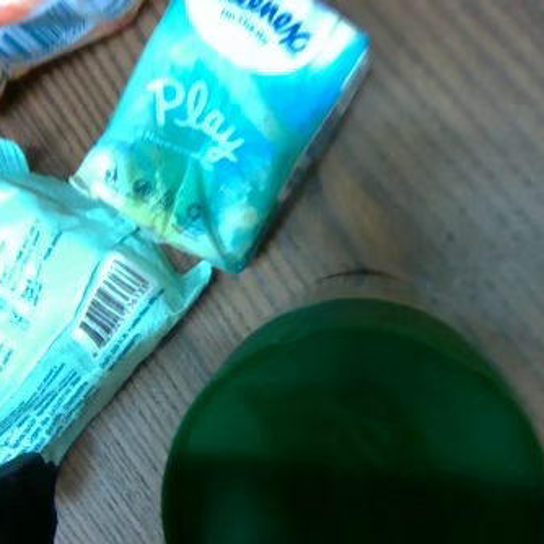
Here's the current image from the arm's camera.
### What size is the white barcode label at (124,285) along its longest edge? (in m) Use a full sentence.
The span of the white barcode label at (124,285) along its longest direction is 0.025 metres.

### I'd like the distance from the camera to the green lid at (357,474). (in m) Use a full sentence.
From the viewpoint of this photo, the green lid at (357,474) is 0.083 metres away.

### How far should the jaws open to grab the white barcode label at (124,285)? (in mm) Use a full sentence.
The white barcode label at (124,285) has a width of 13 millimetres.

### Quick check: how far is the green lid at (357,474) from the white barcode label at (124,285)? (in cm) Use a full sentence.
Taking depth into account, the green lid at (357,474) and the white barcode label at (124,285) are 9.7 centimetres apart.

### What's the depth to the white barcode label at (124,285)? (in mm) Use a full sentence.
The range from the camera to the white barcode label at (124,285) is 151 millimetres.

